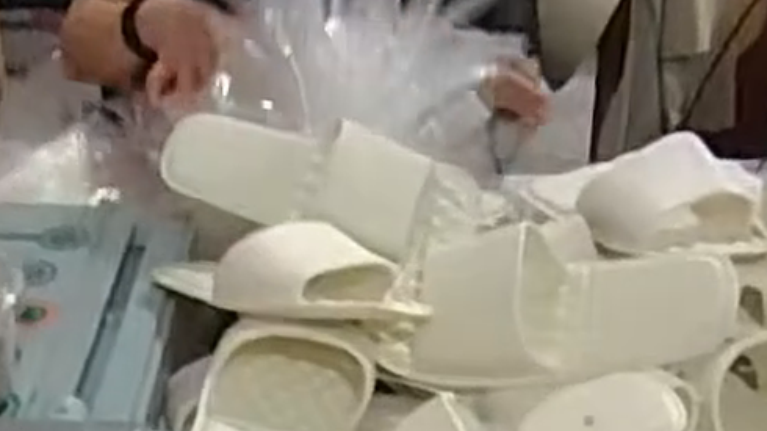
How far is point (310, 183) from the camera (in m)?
0.803
